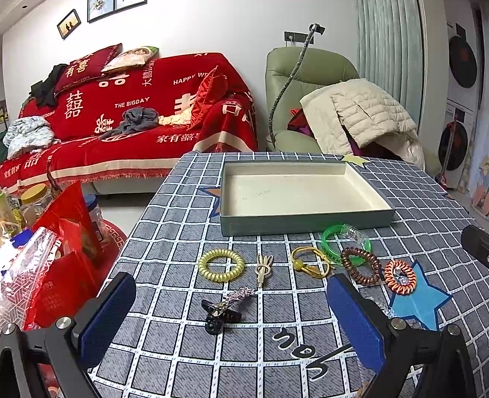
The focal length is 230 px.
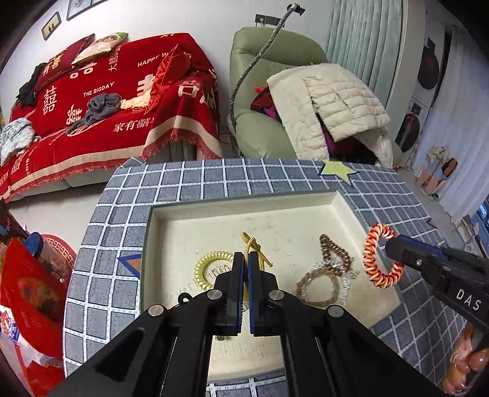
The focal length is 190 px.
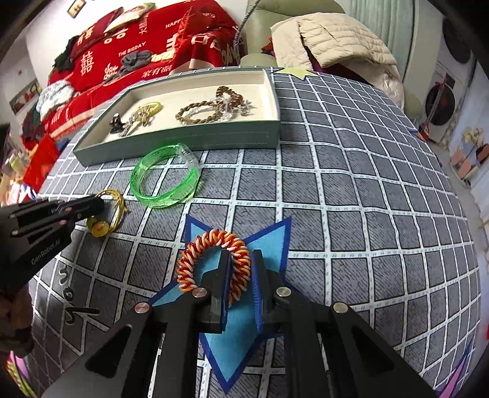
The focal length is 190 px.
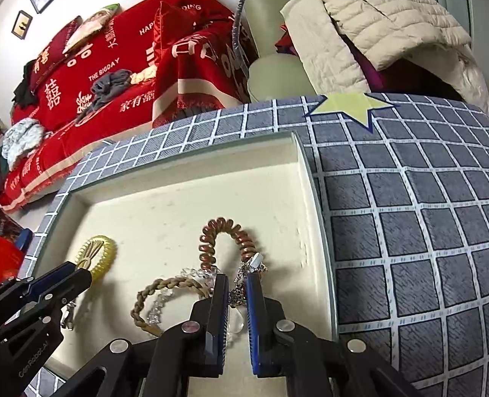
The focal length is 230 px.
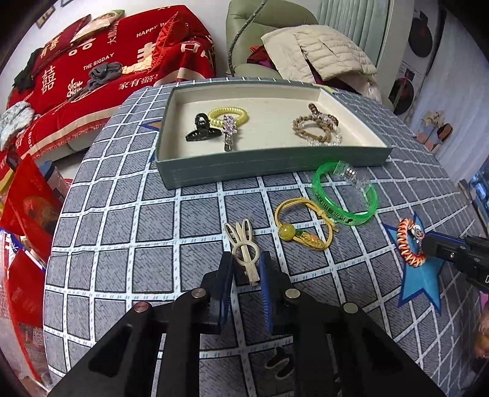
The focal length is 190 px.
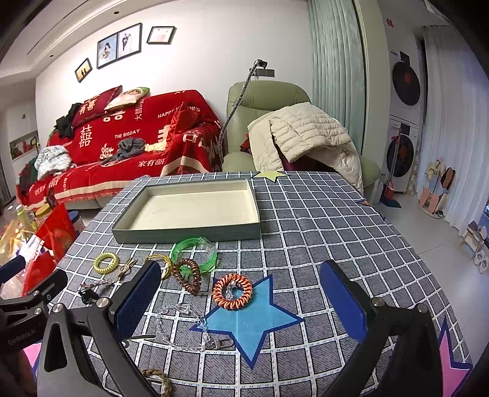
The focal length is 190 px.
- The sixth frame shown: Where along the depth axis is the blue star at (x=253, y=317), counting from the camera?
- 0.205 metres
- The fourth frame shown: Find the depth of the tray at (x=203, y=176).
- 0.230 metres
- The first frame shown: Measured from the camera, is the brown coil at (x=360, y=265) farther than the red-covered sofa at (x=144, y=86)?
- No
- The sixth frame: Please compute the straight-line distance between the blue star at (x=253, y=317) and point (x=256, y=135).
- 0.894 metres
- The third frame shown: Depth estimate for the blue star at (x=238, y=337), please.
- 0.104 metres
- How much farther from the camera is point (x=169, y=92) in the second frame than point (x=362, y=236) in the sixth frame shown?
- 0.321 metres
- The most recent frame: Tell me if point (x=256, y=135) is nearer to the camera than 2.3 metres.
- Yes
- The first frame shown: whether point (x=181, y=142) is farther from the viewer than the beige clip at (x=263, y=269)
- Yes
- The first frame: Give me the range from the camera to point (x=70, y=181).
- 1.174 metres
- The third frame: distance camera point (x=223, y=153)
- 0.195 metres
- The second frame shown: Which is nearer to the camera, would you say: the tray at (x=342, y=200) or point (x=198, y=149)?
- The tray at (x=342, y=200)
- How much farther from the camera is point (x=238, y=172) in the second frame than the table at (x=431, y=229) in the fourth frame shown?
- 0.213 metres
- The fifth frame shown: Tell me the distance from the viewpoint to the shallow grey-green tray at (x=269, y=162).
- 0.170 metres
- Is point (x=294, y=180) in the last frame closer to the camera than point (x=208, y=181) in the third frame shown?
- No
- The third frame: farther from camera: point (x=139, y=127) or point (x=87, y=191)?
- Point (x=139, y=127)
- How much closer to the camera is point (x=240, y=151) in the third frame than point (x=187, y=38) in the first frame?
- 1.370 metres
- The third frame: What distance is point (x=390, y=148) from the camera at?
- 0.194 metres
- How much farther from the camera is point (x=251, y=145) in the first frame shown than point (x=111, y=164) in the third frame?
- 0.883 metres
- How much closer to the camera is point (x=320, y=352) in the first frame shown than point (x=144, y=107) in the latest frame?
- 1.303 metres
